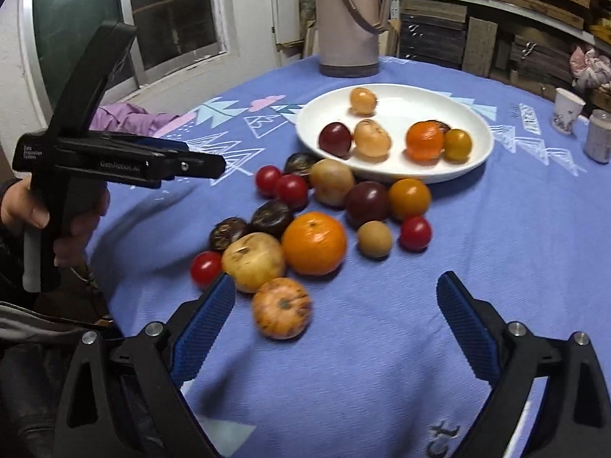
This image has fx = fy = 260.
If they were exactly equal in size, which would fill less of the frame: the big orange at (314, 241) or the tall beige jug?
the tall beige jug
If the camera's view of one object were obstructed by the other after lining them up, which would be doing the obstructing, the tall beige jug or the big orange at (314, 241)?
the big orange
